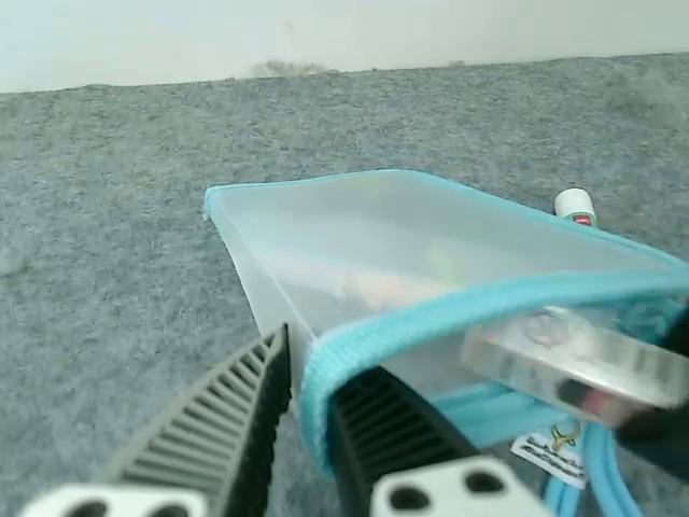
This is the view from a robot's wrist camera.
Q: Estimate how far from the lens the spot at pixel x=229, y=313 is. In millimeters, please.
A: Roughly 256 millimeters.
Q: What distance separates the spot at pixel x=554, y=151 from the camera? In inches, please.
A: Approximately 14.7 inches.
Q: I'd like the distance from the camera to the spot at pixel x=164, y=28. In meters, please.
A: 0.402 meters, roughly.
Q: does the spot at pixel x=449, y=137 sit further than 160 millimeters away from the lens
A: Yes
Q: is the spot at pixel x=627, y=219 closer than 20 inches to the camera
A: Yes
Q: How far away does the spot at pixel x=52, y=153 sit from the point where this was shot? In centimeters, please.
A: Looks like 34.9 centimeters.
